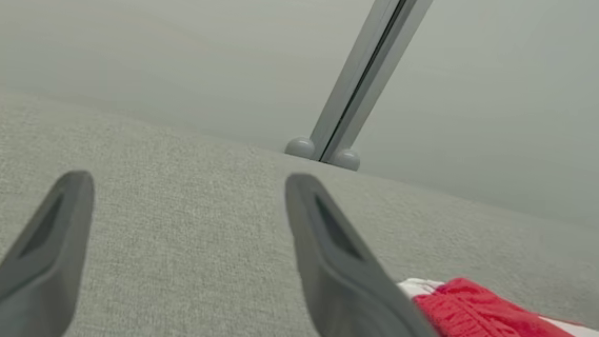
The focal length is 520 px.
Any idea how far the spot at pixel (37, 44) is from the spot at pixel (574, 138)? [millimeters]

753 mm

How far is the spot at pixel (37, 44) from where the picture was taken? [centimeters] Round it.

60 cm

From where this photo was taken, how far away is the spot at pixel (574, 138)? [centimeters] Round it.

81 cm

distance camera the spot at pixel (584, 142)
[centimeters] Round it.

81 cm

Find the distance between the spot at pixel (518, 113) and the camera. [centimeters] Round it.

77 cm

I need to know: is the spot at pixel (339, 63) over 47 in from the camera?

no

